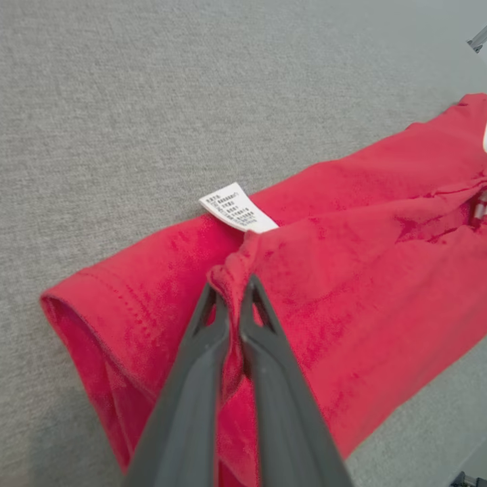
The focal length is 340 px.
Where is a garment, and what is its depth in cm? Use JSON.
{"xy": [372, 223], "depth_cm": 17.8}
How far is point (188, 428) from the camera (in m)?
0.058
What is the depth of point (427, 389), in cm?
18.6
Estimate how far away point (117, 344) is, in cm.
10.0
